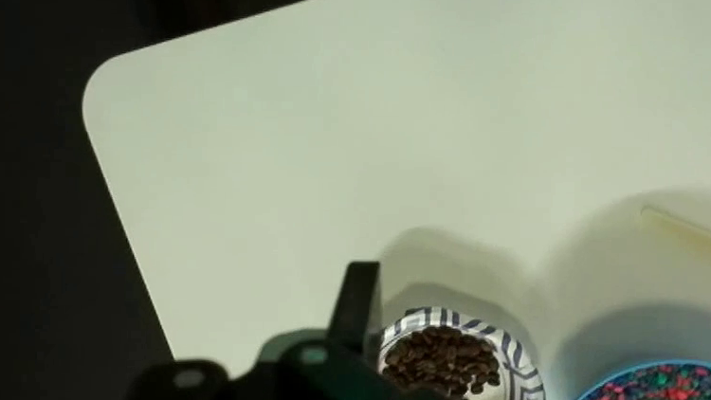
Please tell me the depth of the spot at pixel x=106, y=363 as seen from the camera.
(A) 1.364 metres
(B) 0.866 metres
B
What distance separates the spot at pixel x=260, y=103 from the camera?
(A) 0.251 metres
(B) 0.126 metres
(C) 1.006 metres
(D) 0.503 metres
D
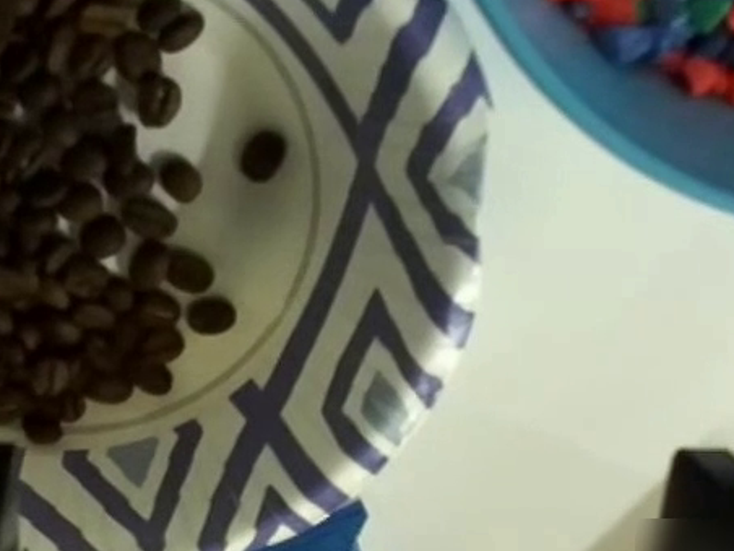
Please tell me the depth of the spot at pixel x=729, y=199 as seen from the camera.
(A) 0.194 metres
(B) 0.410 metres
A
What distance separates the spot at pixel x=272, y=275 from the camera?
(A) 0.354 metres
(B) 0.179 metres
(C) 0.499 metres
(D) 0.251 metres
D
